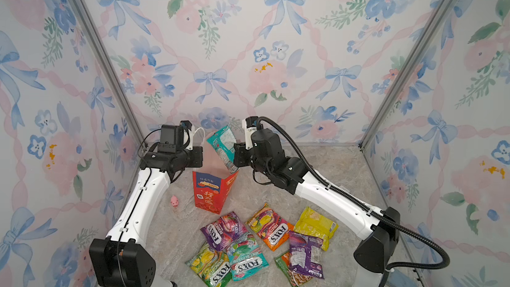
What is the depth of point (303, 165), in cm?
51.8
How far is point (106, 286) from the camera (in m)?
0.46
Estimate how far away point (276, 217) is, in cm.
93.3
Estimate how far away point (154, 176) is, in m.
0.53
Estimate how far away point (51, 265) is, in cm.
65.0
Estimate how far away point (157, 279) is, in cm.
57.0
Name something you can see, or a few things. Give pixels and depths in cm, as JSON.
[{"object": "purple white snack packet", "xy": [305, 251], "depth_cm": 83.7}, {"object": "teal Fox's candy bag", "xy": [245, 257], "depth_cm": 82.6}, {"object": "purple Fox's candy bag", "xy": [219, 234], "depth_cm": 86.8}, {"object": "orange Fox's candy bag", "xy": [275, 231], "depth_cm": 90.3}, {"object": "green Fox's candy bag", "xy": [212, 266], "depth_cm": 80.7}, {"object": "yellow snack packet", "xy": [310, 222], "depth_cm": 91.9}]
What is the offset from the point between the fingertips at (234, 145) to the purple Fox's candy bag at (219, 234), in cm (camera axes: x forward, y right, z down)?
10.4, -6.2, 32.6
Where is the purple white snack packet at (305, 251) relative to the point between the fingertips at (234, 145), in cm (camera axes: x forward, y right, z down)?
7.3, 25.6, 37.6
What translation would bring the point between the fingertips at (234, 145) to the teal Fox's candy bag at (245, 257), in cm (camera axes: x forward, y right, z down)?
6.2, 3.8, 39.5
